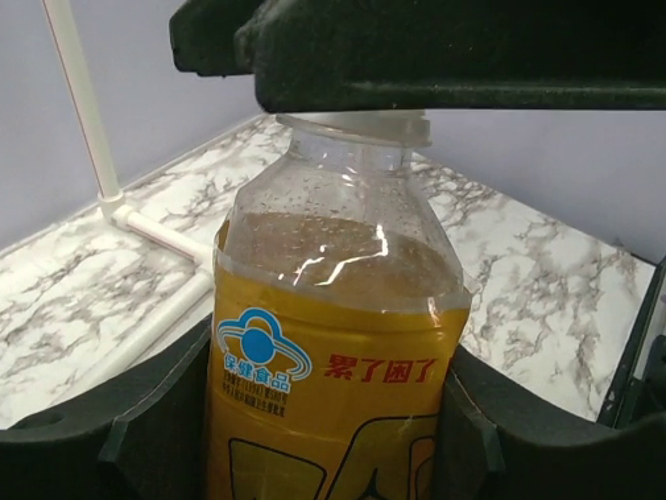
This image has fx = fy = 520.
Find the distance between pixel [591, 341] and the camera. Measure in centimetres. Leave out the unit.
66.4
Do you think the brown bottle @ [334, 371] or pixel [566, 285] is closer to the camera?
brown bottle @ [334, 371]
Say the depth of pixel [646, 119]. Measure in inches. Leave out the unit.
28.9
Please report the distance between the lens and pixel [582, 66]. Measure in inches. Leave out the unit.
3.5
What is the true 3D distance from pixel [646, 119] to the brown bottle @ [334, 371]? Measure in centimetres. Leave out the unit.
81.5
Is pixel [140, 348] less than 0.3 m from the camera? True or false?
false
